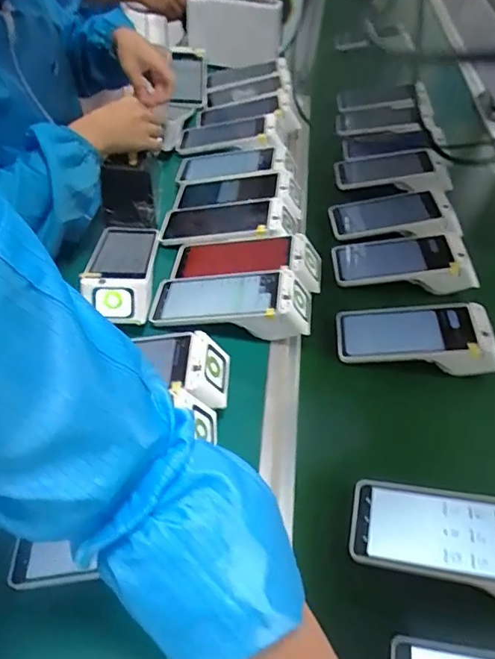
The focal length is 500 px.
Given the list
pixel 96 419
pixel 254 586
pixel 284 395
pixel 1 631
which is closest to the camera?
pixel 96 419

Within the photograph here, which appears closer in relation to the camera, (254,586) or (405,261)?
(254,586)

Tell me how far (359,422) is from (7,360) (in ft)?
1.881

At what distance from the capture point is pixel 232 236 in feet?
2.375

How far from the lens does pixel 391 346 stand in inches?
24.55

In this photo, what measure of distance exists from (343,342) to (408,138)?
462 millimetres

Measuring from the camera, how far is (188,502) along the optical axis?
277 millimetres

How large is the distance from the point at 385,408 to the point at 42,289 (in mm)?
564

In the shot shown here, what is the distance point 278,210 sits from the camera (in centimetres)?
73.9

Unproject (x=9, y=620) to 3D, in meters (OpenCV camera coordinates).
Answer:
(-0.200, 0.245, 0.426)

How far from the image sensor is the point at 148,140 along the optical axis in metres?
0.715

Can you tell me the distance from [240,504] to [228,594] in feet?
0.148

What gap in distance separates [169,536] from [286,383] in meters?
0.366

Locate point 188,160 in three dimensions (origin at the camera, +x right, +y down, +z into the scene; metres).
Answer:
(-0.101, -0.290, 0.866)

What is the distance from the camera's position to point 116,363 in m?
0.259

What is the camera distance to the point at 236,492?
0.934ft

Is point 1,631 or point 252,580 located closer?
point 252,580

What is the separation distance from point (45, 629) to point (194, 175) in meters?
0.669

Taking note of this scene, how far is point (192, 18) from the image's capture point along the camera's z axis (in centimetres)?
115.8

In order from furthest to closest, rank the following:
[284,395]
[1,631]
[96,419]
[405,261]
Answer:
[405,261] → [284,395] → [1,631] → [96,419]

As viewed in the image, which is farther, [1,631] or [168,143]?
[168,143]

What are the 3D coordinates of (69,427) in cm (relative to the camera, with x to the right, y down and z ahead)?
(-8.5, 4.7, 24.1)

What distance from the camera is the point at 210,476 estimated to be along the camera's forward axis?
28.3cm
